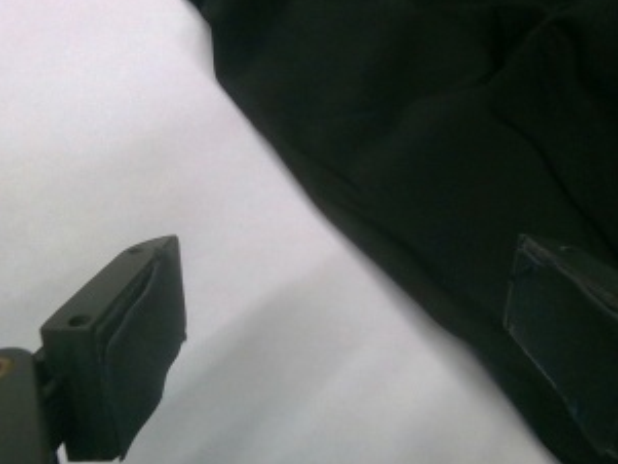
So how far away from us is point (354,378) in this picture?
roughly 0.134 meters
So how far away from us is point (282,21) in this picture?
roughly 0.200 meters
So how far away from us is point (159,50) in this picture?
roughly 0.190 meters
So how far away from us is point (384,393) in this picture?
roughly 0.134 meters
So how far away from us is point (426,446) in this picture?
roughly 0.128 meters
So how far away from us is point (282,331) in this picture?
roughly 0.138 meters
